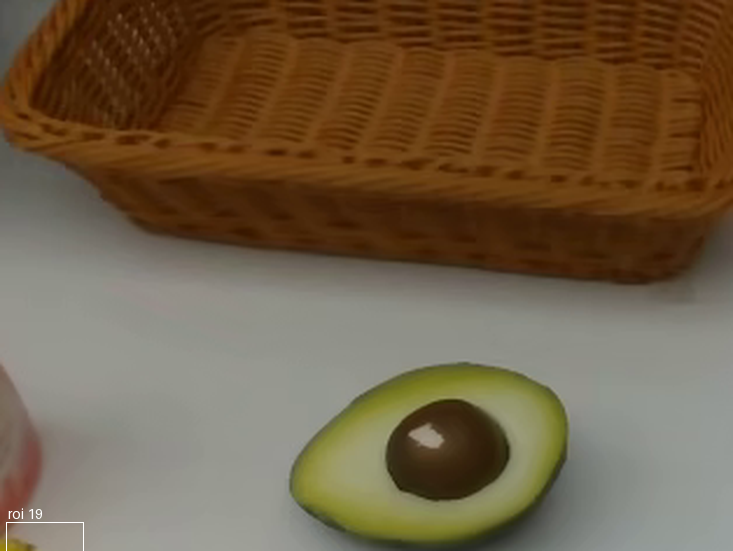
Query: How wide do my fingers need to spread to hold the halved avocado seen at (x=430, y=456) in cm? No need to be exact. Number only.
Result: 9
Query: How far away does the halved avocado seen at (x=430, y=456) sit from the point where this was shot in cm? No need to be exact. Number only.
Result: 45
